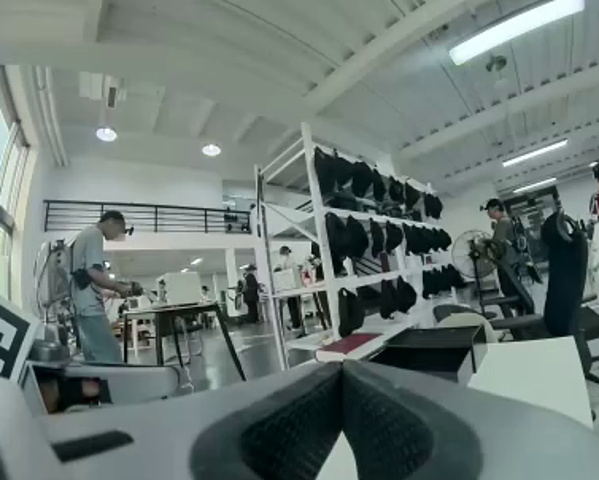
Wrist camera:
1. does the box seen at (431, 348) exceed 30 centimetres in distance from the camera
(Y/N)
Y
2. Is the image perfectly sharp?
No, it looks somewhat soft and blurry, especially in the background.
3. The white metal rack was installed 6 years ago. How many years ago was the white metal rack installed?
The white metal rack was installed 6 years ago.
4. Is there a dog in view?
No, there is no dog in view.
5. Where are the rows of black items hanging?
On the white metal rack
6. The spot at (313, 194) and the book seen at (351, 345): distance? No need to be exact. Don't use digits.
eighty-one centimetres
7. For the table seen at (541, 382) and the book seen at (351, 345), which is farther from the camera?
the book
